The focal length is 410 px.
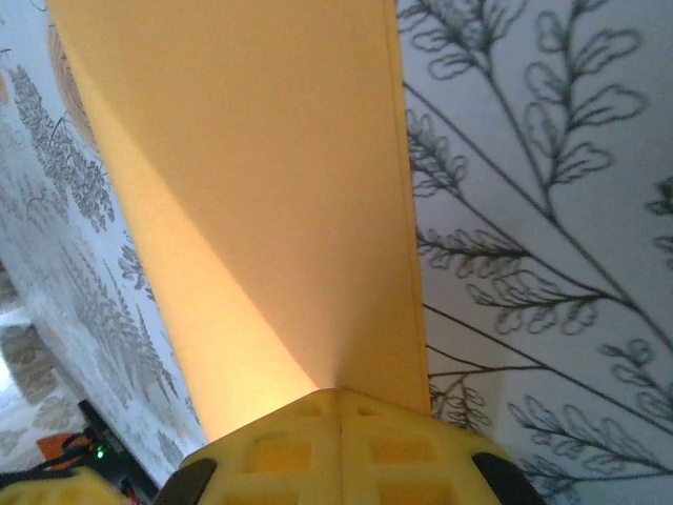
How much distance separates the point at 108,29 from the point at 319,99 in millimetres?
67

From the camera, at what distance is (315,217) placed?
0.235 feet

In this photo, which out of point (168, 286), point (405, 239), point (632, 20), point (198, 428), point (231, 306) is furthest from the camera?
point (198, 428)

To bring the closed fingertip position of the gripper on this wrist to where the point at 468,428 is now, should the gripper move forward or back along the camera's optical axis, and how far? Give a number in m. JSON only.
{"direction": "back", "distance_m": 0.024}

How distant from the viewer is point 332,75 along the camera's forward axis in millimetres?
58

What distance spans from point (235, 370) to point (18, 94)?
150 millimetres

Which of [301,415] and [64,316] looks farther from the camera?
[64,316]

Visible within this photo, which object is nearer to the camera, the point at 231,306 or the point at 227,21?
the point at 227,21

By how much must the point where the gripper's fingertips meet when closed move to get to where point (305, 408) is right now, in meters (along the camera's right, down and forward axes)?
(-0.008, -0.005, -0.013)

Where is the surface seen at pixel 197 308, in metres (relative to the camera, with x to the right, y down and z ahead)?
(-0.043, 0.017, 0.125)

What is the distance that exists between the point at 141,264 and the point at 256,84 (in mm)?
104

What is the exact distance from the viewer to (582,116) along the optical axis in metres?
0.041

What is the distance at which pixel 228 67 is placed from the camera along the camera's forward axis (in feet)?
0.233

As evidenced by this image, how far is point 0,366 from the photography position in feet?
1.991

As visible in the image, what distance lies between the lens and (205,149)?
0.283 ft

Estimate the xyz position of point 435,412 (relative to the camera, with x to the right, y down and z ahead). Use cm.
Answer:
(1.7, 2.9, 7.3)

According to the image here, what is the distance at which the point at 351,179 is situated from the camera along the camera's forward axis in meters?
0.063

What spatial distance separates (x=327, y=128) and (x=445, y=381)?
4.5 centimetres

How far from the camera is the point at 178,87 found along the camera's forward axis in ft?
0.275

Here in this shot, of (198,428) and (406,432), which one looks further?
(198,428)

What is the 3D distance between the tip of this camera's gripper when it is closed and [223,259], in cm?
4.6

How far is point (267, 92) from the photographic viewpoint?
67mm

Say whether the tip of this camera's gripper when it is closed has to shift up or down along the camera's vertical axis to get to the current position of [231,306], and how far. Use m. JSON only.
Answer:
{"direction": "up", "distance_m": 0.021}

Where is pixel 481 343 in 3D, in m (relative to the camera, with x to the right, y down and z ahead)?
(0.021, 0.013, 0.060)

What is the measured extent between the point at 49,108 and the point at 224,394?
0.401 feet

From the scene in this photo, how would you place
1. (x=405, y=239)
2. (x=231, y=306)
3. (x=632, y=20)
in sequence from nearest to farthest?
1. (x=632, y=20)
2. (x=405, y=239)
3. (x=231, y=306)
